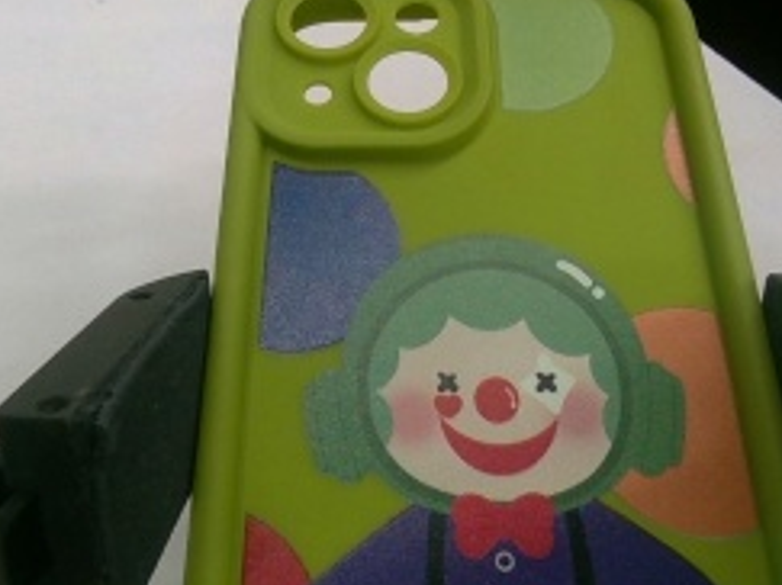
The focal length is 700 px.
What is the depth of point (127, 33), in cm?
26.8
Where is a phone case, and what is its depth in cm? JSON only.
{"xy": [500, 515], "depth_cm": 7.8}
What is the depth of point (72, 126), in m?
0.225
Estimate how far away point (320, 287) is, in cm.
8.9
